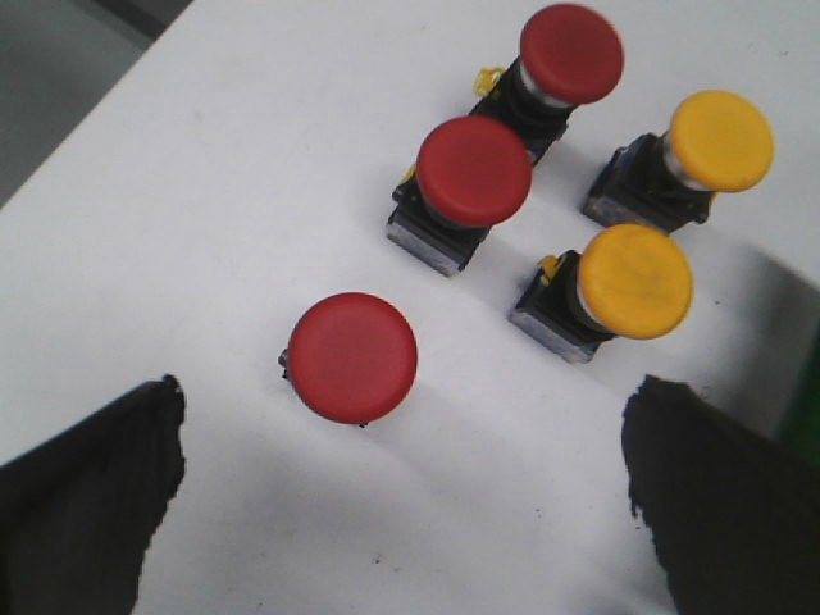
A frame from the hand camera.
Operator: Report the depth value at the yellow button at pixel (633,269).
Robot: 20.3 cm
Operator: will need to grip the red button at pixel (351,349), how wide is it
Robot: 3.7 cm
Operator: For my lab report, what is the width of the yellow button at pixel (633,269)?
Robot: 3.8 cm
